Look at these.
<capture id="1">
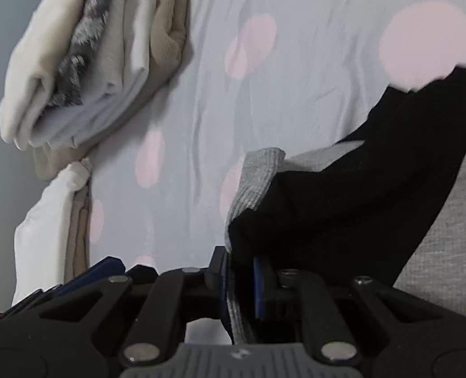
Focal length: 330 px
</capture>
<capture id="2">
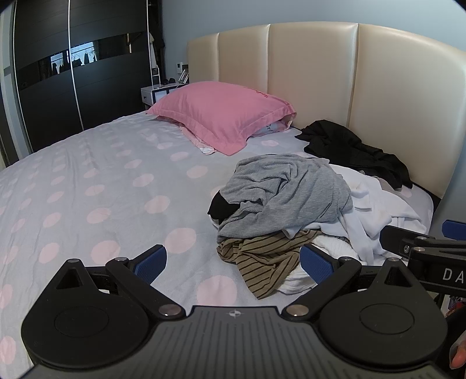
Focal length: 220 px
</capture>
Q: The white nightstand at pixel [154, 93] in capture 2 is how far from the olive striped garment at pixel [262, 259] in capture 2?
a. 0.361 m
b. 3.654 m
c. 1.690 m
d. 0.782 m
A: c
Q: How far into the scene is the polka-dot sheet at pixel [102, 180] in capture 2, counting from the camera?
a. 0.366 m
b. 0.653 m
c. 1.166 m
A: b
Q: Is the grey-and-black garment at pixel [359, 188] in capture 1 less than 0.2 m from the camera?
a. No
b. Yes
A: b
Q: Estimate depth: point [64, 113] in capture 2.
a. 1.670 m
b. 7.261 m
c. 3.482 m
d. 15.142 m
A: a
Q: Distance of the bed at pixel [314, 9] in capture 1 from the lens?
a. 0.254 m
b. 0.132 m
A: a
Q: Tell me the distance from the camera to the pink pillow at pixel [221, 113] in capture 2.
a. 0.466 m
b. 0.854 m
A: b
